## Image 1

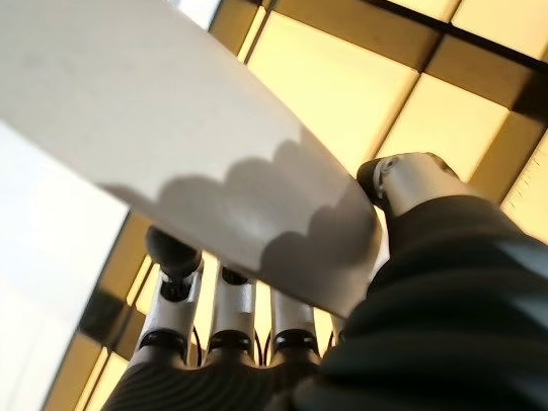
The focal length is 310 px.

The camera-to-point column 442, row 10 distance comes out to 38.5 cm.
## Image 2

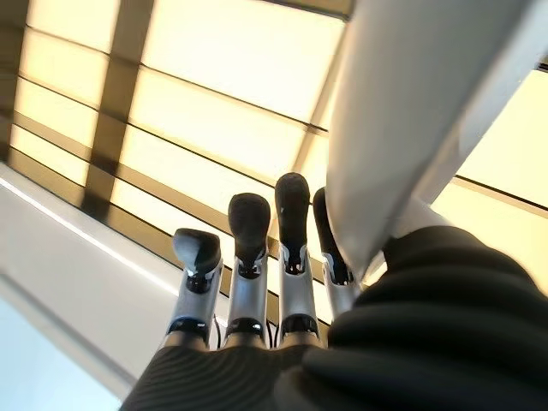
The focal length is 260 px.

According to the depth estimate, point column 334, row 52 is 51.3 cm from the camera.
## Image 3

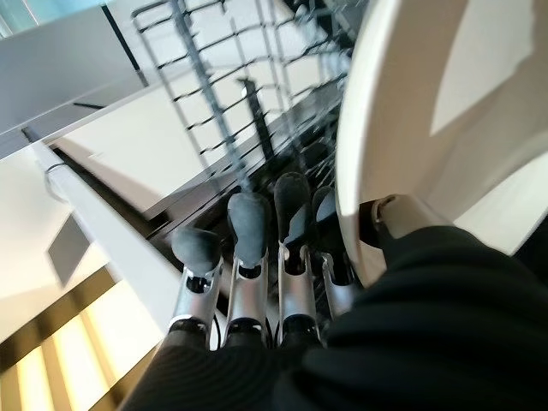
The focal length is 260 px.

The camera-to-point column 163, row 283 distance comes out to 22.9 cm.
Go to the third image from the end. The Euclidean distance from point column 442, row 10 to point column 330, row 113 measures 17.2 cm.
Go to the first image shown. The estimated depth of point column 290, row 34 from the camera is 40.8 cm.
